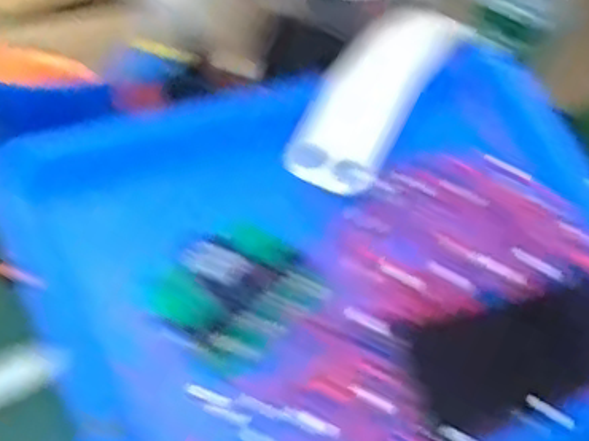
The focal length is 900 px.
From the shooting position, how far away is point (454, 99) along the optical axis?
0.585 meters

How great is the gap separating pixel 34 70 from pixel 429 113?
0.281 m

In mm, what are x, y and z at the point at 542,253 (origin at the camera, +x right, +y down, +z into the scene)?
(143, 19, 519)

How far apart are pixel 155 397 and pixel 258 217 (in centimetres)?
11.7

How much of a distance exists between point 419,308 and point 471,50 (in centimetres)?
18.7

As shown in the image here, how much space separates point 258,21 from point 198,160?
0.307 m

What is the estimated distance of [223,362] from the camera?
0.459 m

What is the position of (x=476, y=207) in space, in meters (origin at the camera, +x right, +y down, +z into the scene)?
(0.107, -0.007, 0.528)

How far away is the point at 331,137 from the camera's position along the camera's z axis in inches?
20.62

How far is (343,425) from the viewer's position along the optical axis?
0.446m

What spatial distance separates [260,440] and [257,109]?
0.192 m

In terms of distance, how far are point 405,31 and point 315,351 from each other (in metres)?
0.221

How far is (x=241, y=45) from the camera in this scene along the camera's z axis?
2.574 feet

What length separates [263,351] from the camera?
46.2 centimetres

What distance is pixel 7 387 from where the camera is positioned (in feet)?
1.552

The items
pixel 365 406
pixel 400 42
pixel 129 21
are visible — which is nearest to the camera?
pixel 365 406

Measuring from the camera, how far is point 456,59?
0.585m

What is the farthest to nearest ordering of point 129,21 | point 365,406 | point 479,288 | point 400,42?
1. point 129,21
2. point 400,42
3. point 479,288
4. point 365,406

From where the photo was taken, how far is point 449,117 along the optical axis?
0.584 m

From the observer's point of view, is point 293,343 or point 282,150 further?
point 282,150

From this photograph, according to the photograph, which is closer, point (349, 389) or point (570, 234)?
point (349, 389)

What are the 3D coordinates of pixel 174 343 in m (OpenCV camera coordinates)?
(-0.061, 0.062, 0.460)

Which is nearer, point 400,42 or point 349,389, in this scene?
point 349,389
